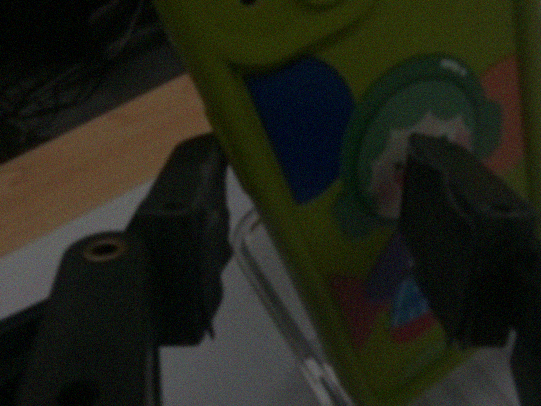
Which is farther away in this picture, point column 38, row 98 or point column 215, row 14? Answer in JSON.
{"estimate": "point column 38, row 98"}

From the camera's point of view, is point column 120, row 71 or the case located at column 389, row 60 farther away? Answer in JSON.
{"estimate": "point column 120, row 71"}

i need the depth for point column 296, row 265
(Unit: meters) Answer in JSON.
{"estimate_m": 0.105}

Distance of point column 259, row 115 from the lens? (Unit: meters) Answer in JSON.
{"estimate_m": 0.093}

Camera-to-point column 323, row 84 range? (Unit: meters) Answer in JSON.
{"estimate_m": 0.096}

